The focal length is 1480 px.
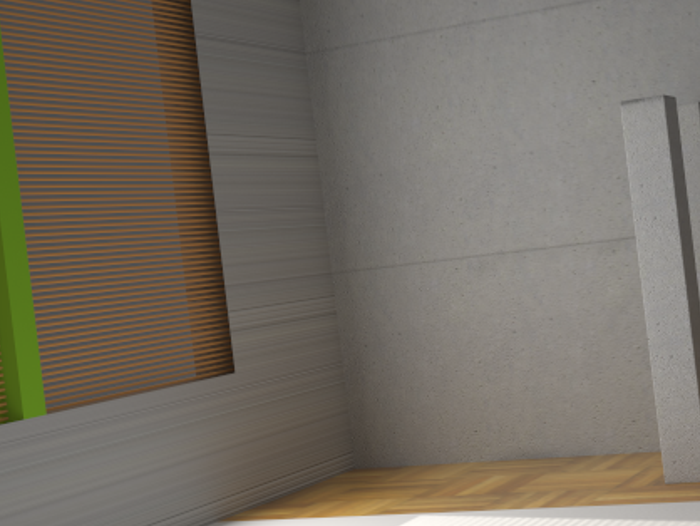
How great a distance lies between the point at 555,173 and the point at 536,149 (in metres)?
0.16

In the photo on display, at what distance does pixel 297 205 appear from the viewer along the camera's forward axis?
7962mm

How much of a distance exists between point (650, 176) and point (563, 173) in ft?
3.95

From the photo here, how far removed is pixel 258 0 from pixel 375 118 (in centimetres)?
88

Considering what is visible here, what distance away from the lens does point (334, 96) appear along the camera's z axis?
815cm

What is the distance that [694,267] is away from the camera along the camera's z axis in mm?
6464

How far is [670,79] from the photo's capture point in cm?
726

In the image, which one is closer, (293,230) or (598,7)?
(598,7)

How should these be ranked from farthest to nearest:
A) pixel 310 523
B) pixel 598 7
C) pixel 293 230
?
pixel 293 230, pixel 598 7, pixel 310 523

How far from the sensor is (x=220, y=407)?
7.12m

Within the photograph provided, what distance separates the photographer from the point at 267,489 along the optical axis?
7.40m

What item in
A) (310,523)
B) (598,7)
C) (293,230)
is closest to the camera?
(310,523)

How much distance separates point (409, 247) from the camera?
7.98m

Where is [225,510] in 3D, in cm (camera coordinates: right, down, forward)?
(-58, 117, 706)

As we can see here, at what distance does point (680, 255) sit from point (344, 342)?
243 cm

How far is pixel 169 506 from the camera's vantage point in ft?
21.9

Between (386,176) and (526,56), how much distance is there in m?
1.03

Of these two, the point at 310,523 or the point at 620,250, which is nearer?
the point at 310,523

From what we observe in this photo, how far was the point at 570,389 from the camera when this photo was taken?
7594 mm

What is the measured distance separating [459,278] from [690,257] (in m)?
1.70

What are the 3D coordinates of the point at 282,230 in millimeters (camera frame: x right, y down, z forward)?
(-350, -171, 7799)

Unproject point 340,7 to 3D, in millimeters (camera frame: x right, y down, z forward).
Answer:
(-47, -1394, 8108)
